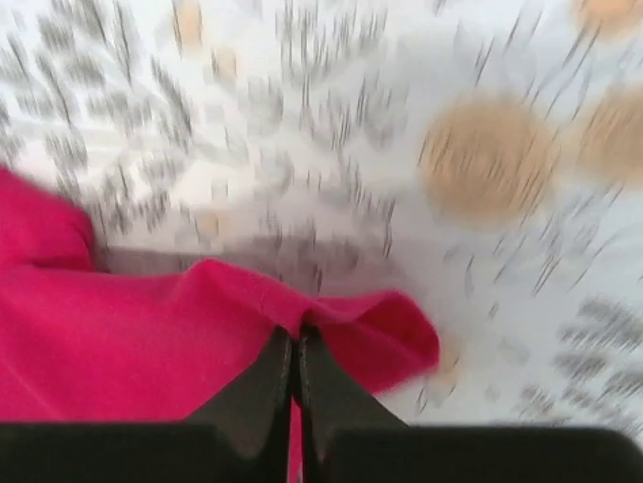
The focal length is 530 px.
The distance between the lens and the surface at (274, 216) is 18.5 centimeters.
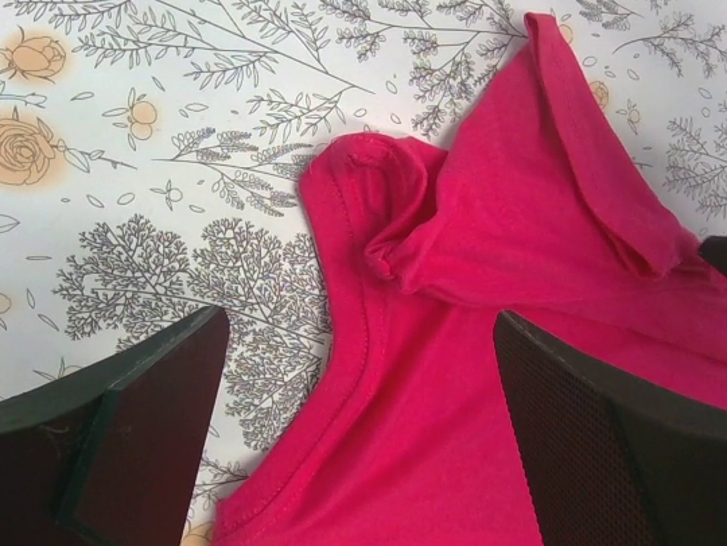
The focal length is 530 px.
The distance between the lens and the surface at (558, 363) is 10.3 centimeters.
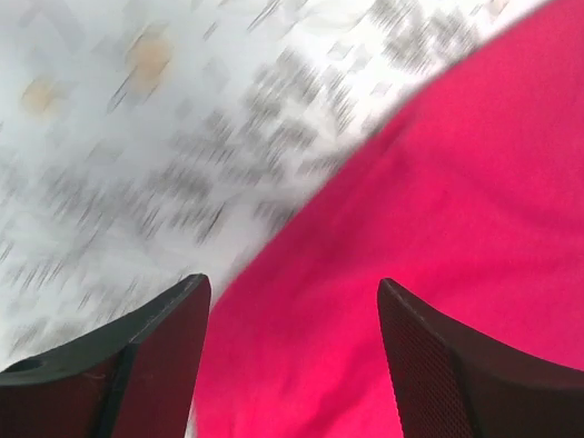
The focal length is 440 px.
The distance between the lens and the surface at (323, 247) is 18.2 centimeters.
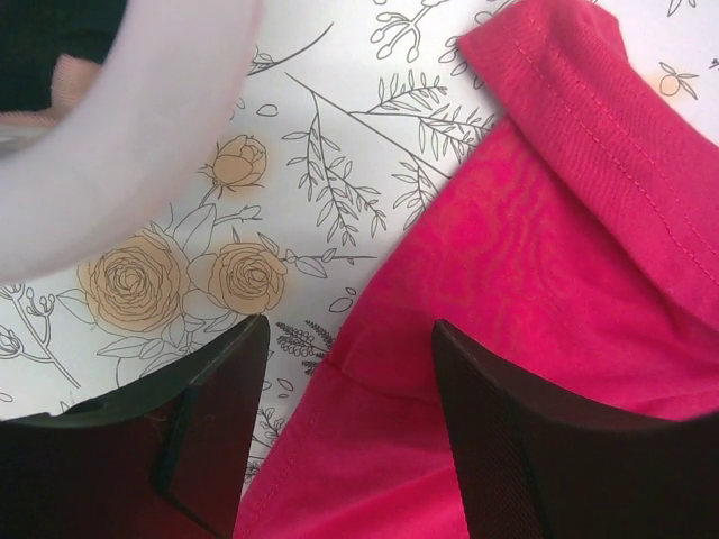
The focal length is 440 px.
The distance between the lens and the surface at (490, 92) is 14.5 centimeters.
